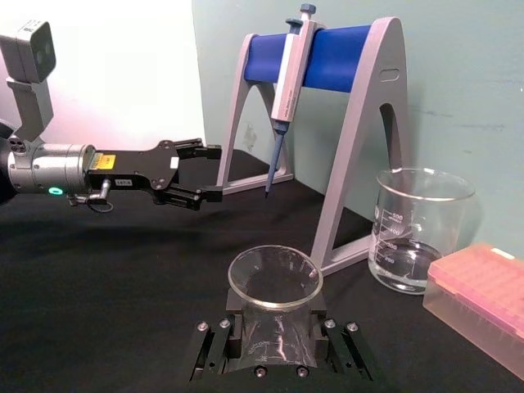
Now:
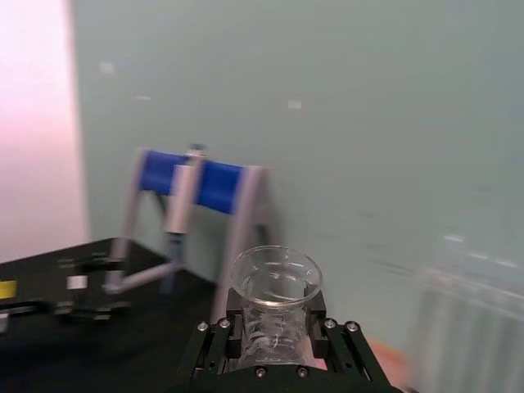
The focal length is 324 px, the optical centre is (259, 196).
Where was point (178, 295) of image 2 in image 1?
[283, 202]
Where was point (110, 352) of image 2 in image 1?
[210, 243]
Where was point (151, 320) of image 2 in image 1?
[252, 221]
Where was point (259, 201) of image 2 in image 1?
[389, 70]
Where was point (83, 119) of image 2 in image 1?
[199, 26]
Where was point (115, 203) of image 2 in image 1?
[227, 113]
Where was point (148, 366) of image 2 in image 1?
hidden
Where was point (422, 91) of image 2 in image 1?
out of view
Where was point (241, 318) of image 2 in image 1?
on the gripper
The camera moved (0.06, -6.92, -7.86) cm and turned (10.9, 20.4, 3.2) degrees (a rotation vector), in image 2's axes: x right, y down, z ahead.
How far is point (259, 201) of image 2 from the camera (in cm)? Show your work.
In image 1: (389, 70)
Lens distortion: small
With the camera's turn undone = (389, 70) rotated by (-10.9, -20.4, -3.2) degrees = (259, 140)
Parallax in y = 140 − 201 = -61 px
Pixels from centre = 140 − 196 = -56 px
Depth = (focal length × move down − pixels from centre × move ahead) / parallax = (324 × (-6.92) − (-56) × (-7.86)) / (-61) = (-2242.08 − 440.16) / (-61) = -2682.24 / (-61) = 44.0 cm
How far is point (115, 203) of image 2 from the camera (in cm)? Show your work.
In image 1: (227, 113)
Lens distortion: small
With the camera's turn undone = (227, 113) rotated by (-10.9, -20.4, -3.2) degrees = (100, 177)
Parallax in y = 177 − 203 = -26 px
Pixels from centre = 177 − 196 = -19 px
Depth = (focal length × move down − pixels from centre × move ahead) / parallax = (324 × (-6.92) − (-19) × (-7.86)) / (-26) = (-2242.08 − 149.34) / (-26) = -2391.42 / (-26) = 92.0 cm
